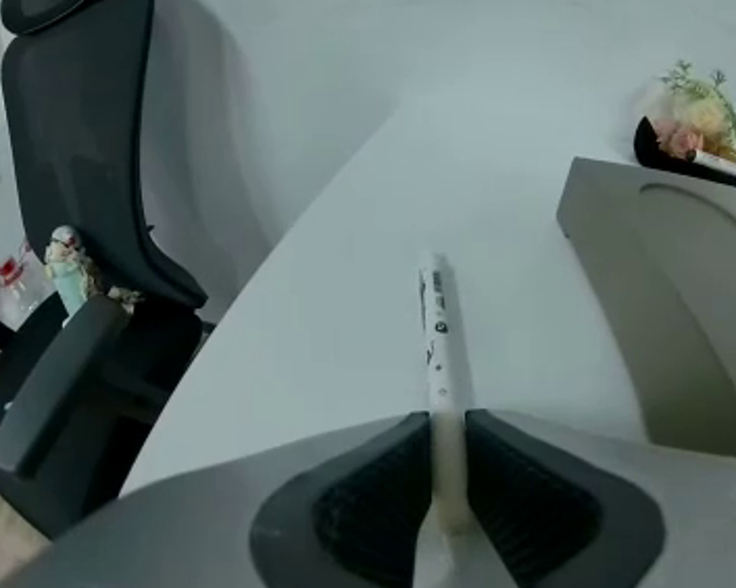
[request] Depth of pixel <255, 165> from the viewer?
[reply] 56.0 centimetres
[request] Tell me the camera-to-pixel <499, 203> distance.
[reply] 22.4 centimetres
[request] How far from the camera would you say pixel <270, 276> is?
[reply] 19.1 centimetres
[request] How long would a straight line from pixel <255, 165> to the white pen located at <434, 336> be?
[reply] 55.0 centimetres
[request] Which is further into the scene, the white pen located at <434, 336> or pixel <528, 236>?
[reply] pixel <528, 236>
